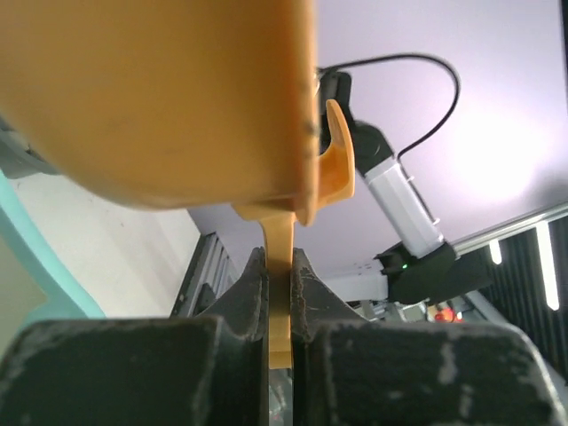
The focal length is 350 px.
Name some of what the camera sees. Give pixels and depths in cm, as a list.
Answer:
- thin orange handle (279, 233): 11.1 cm

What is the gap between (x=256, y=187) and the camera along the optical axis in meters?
0.090

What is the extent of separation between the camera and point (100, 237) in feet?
1.491

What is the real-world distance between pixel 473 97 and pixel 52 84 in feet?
3.035

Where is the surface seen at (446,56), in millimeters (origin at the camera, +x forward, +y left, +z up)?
(770, -361, 354)

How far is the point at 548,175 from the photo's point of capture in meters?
0.906

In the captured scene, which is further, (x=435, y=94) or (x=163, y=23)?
(x=435, y=94)

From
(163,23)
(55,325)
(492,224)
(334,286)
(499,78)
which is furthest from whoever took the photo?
(492,224)

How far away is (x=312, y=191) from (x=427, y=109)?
0.829m

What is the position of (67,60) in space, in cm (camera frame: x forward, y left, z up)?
(6.4, 4.1, 2.9)

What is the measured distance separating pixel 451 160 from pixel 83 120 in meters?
0.929

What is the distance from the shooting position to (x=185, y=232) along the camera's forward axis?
734 mm

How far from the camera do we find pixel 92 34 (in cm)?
6.2

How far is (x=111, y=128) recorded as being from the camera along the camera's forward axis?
7.3 cm

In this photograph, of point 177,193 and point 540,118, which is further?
point 540,118

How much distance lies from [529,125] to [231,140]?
1.004m

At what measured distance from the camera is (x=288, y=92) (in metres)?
0.074

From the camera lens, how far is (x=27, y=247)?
0.196 meters
